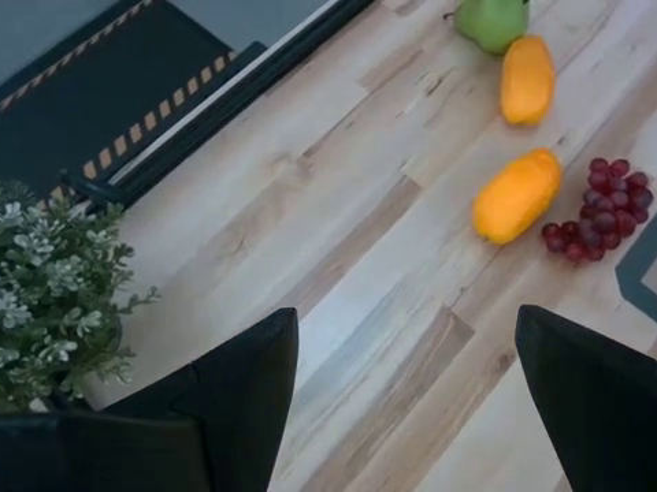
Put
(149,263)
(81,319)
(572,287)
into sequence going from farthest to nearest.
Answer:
(149,263), (572,287), (81,319)

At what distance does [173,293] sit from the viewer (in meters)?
0.45

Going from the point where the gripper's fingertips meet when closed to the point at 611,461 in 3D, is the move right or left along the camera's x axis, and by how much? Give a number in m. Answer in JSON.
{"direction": "right", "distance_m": 0.026}

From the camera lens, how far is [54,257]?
30.9 cm

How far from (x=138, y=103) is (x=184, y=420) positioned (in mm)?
1764

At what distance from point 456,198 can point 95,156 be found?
1440mm

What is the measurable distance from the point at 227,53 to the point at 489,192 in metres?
1.50

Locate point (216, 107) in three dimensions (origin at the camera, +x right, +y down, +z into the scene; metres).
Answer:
(-0.124, -0.157, 0.514)

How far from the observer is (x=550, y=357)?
8.5 centimetres

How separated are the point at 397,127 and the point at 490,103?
0.372 ft

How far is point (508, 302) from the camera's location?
16.34 inches

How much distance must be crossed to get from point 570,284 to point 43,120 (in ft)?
5.85

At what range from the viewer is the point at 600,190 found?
41.3 cm

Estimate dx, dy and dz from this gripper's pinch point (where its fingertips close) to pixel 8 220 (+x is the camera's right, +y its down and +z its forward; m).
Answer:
(-0.212, -0.035, 0.176)

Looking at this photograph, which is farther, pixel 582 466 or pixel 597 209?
pixel 597 209

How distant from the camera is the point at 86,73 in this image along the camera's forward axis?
66.52 inches

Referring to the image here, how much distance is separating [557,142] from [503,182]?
0.12 metres

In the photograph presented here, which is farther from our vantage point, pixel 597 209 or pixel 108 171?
pixel 108 171

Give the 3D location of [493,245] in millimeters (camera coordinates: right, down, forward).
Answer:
(168, -1, 437)

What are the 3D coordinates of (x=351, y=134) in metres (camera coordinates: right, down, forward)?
(0.027, -0.126, 0.502)

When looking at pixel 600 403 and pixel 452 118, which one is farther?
pixel 452 118

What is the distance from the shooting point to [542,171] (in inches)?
16.09

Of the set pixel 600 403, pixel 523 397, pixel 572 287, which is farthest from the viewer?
pixel 572 287

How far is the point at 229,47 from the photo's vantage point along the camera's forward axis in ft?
5.48

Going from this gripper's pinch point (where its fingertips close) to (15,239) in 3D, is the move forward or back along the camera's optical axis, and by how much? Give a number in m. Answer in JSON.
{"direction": "forward", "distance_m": 0.176}

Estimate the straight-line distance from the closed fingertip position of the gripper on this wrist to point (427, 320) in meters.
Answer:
0.32

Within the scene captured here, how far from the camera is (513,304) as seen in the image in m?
0.41
